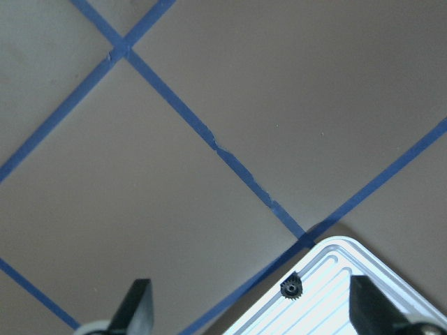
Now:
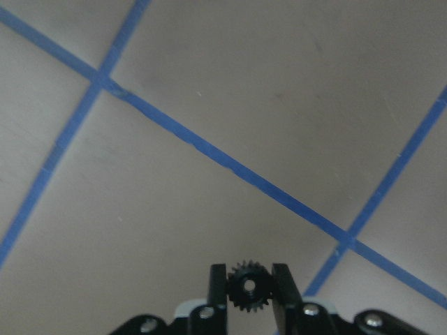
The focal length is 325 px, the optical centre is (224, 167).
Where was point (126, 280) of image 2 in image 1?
out of view
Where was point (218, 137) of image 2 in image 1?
out of view
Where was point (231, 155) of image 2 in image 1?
out of view
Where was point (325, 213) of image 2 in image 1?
out of view
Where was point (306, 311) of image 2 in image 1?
on the gripper
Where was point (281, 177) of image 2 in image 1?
out of view
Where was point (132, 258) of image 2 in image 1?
out of view
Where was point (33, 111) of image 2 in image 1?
out of view
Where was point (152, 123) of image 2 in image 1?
out of view
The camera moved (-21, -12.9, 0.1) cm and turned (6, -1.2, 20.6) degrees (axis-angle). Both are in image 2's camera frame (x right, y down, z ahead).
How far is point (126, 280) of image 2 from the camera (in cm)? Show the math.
In image 1: out of view, so can't triangulate
Depth by eye: about 27.6 cm
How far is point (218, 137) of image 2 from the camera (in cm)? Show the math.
In image 1: out of view, so can't triangulate
Depth by eye: about 26.2 cm
